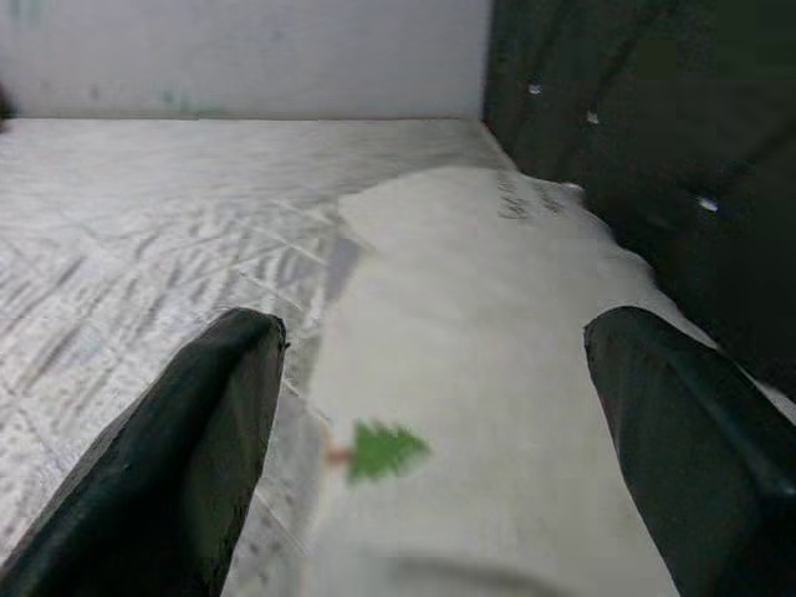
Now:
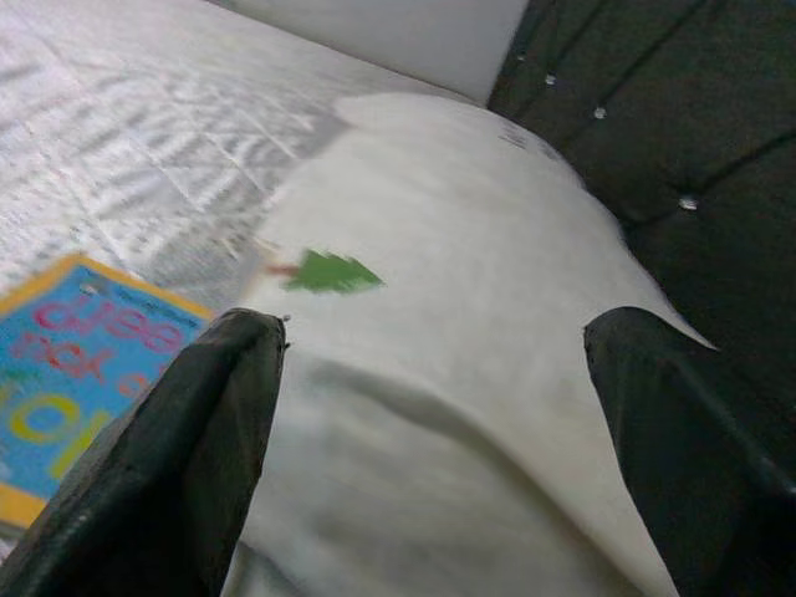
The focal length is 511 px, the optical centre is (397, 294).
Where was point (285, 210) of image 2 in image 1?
[327, 369]
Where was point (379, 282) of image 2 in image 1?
[428, 450]
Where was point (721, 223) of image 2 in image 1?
[747, 226]
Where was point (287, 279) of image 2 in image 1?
[348, 467]
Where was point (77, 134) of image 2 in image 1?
[132, 315]
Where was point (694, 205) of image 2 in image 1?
[715, 206]
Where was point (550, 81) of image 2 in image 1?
[535, 91]
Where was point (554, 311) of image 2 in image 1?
[596, 427]
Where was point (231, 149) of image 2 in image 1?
[261, 275]
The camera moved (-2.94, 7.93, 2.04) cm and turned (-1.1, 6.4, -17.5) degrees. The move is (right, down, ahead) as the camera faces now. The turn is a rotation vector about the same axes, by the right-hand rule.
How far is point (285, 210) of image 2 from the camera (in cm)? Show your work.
Match in image 1: (327, 369)
Lens distortion: small
With the camera's turn undone = (327, 369) rotated by (1.1, -6.4, 17.5) degrees = (250, 327)
Shift in y = 327 - 210 = 117 px
Pixels from centre = 327 - 294 = 33 px
Depth = (focal length * move down - pixels from centre * move ahead) / shift = (511 * 7.93 - 33 * 2.04) / 117 = (4052.23 - 67.32) / 117 = 3984.91 / 117 = 34.1 cm
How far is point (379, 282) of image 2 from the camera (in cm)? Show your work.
Match in image 1: (428, 450)
Lens distortion: small
With the camera's turn undone = (428, 450) rotated by (1.1, -6.4, 17.5) degrees = (325, 434)
Shift in y = 434 - 282 = 152 px
Pixels from centre = 434 - 294 = 140 px
Depth = (focal length * move down - pixels from centre * move ahead) / shift = (511 * 7.93 - 140 * 2.04) / 152 = (4052.23 - 285.6) / 152 = 3766.63 / 152 = 24.8 cm
